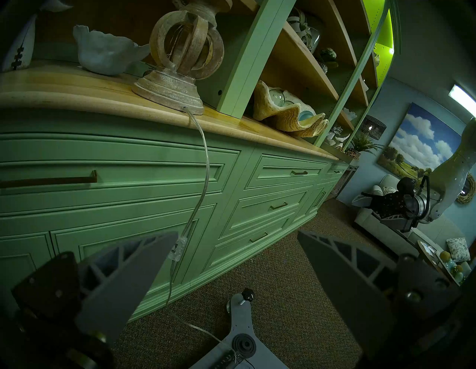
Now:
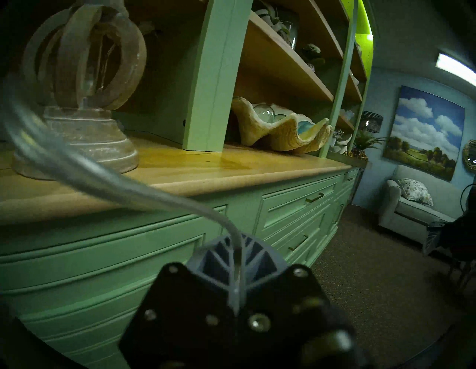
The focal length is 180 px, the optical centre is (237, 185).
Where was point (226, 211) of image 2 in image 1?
[239, 155]
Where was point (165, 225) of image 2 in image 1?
[209, 150]
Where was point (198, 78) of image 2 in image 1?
[238, 66]
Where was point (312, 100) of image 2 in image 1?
[320, 94]
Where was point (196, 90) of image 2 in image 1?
[235, 73]
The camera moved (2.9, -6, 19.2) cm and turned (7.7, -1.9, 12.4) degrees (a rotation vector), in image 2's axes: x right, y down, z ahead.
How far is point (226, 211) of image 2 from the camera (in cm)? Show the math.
Match in image 1: (239, 155)
Lens distortion: small
Without the rotation = (239, 155) rotated by (-7.7, 1.9, -12.4) degrees = (241, 179)
Parallax in y = 179 - 211 = -32 px
Pixels from centre = 179 - 185 = -6 px
Depth = (focal length × move down - pixels from centre × move ahead) / parallax = (180 × (-6) - (-6) × 19.2) / (-32) = (-1080 - (-115.2)) / (-32) = -964.8 / (-32) = 30.1 cm
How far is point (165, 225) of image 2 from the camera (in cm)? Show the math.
Match in image 1: (209, 150)
Lens distortion: small
Without the rotation = (209, 150) rotated by (-7.7, 1.9, -12.4) degrees = (211, 181)
Parallax in x = 211 - 165 = 46 px
Pixels from centre = 211 - 237 = -26 px
Depth = (focal length × move right - pixels from centre × move ahead) / parallax = (180 × 2.9 - (-26) × 19.2) / 46 = (522 - (-499.2)) / 46 = 1021.2 / 46 = 22.2 cm
